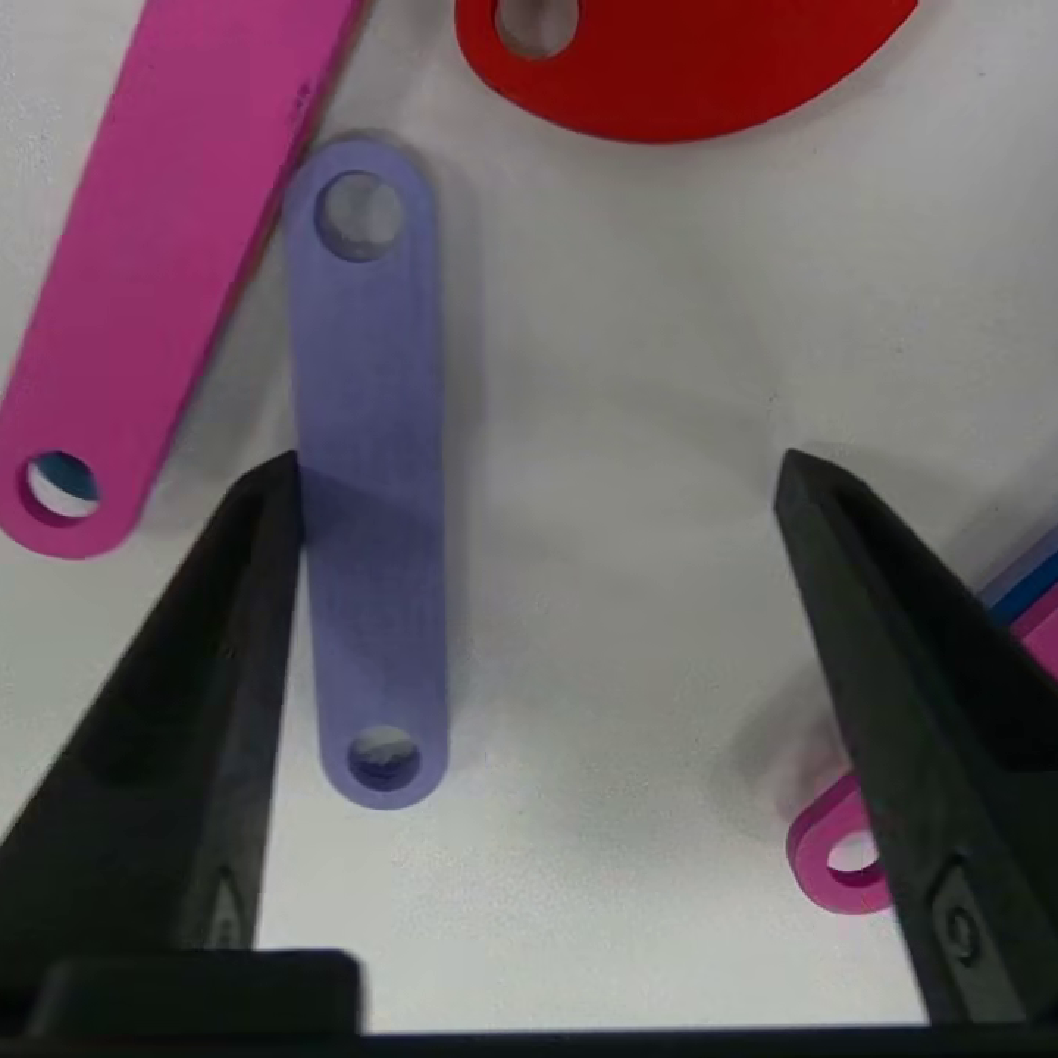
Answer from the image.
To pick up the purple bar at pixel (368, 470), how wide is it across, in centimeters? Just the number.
1.8
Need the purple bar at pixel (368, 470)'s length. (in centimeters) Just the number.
9.0
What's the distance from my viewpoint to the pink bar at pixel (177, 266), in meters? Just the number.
0.107
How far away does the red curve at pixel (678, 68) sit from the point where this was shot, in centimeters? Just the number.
10.6
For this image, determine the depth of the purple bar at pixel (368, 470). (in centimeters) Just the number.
12.0
